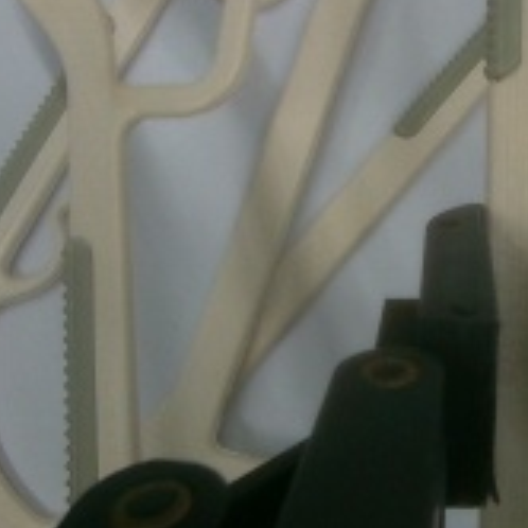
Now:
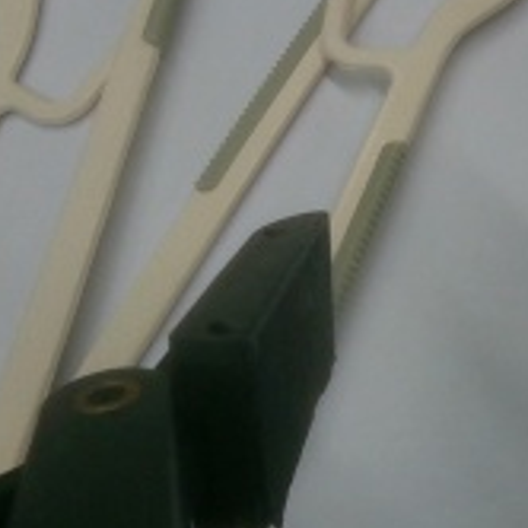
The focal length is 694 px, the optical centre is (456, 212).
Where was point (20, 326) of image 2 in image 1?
[191, 228]
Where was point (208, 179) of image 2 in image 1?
[407, 126]
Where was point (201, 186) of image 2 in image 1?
[400, 131]
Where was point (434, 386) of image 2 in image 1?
out of view
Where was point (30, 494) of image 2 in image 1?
on the gripper
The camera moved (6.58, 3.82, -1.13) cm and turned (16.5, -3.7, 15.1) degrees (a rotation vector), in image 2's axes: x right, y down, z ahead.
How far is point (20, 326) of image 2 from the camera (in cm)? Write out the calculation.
In image 1: (191, 228)
Lens distortion: small
With the camera's turn undone = (191, 228) rotated by (-16.5, 3.7, -15.1) degrees = (267, 498)
Shift in x = 267 − 20 = 247 px
Pixels from centre = 267 − 456 = -189 px
Depth = (focal length × move right − pixels from centre × move ahead) / shift = (694 × 6.58 − (-189) × (-1.13)) / 247 = (4566.52 − 213.57) / 247 = 4352.95 / 247 = 17.6 cm
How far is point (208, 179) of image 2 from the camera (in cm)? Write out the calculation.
In image 1: (407, 126)
Lens distortion: small
With the camera's turn undone = (407, 126) rotated by (-16.5, 3.7, -15.1) degrees = (457, 335)
Shift in x = 457 − 208 = 249 px
Pixels from centre = 457 − 456 = 1 px
Depth = (focal length × move right − pixels from centre × move ahead) / shift = (694 × 6.58 − 1 × (-1.13)) / 249 = (4566.52 − (-1.13)) / 249 = 4567.65 / 249 = 18.3 cm
